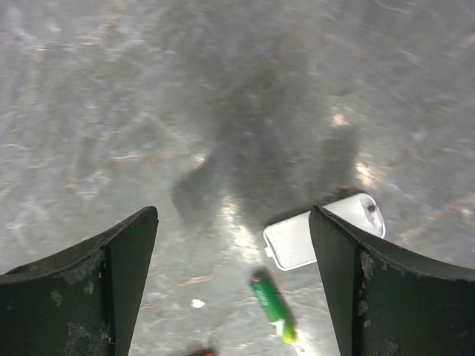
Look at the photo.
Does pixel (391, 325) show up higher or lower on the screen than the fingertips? lower
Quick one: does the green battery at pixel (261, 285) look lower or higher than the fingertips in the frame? lower
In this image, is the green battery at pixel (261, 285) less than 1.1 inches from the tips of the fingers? no
